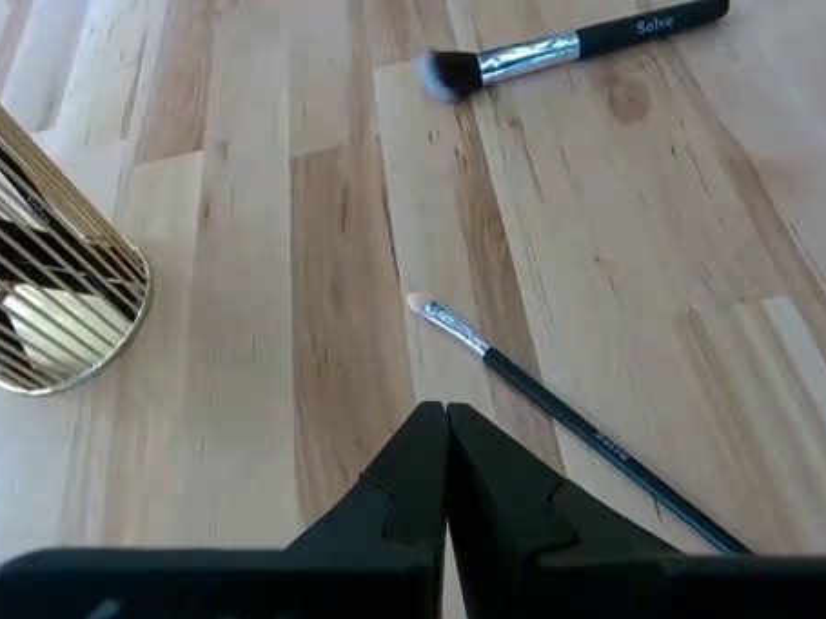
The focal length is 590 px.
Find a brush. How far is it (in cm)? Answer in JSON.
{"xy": [458, 73], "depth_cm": 26.5}
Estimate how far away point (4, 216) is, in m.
0.204
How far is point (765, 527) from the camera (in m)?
0.163
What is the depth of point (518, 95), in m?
0.266
